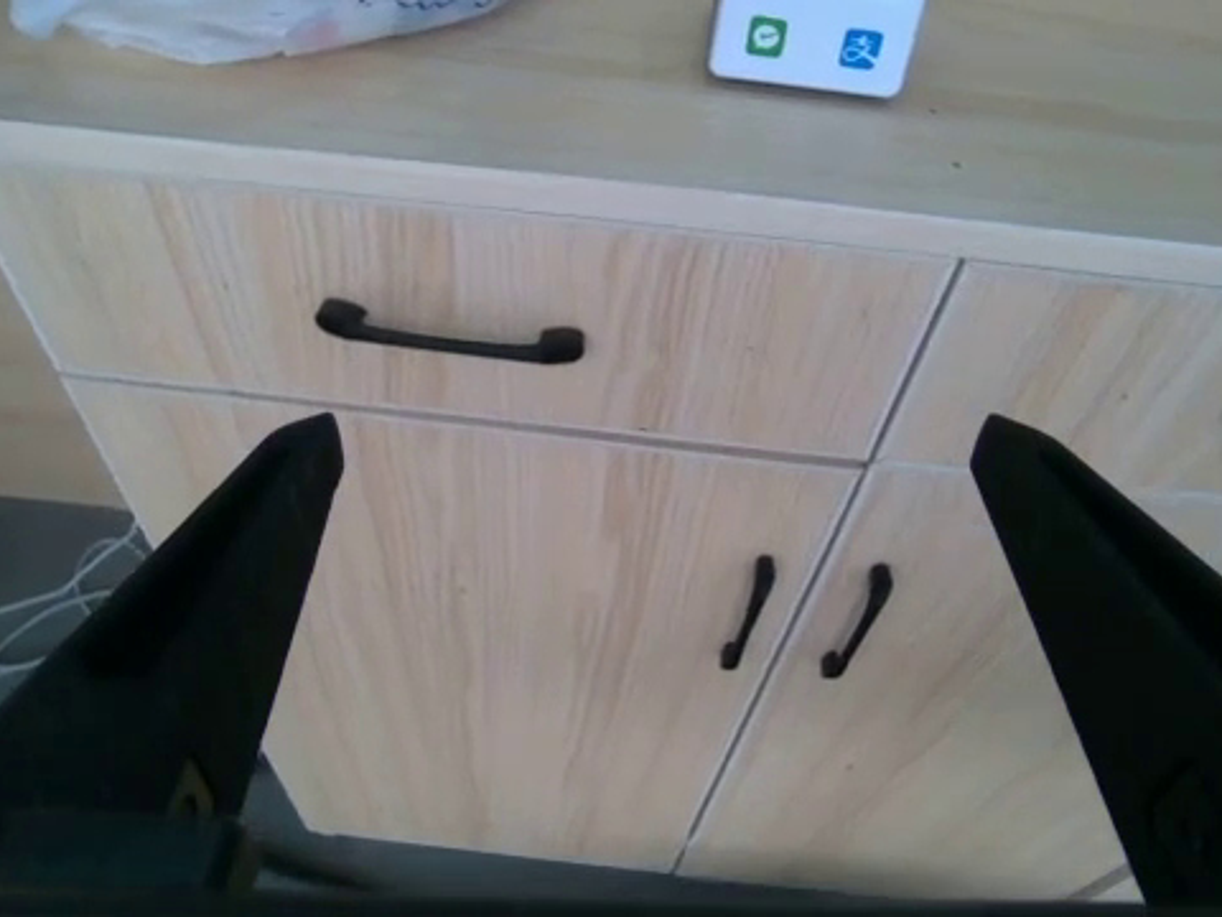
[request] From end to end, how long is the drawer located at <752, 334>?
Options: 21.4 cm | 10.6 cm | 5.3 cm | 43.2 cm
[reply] 43.2 cm
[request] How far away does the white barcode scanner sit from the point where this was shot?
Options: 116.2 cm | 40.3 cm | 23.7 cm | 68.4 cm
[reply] 40.3 cm
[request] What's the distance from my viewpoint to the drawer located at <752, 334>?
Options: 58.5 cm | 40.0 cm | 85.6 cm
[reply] 40.0 cm
